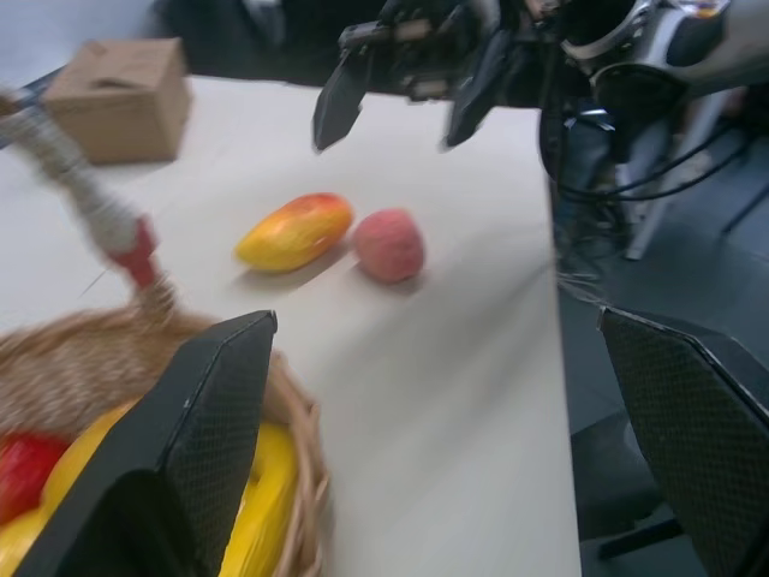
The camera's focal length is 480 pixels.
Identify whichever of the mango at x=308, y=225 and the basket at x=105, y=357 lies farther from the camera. The mango
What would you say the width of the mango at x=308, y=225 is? 5.0 cm
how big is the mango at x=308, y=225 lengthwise 10.2 cm
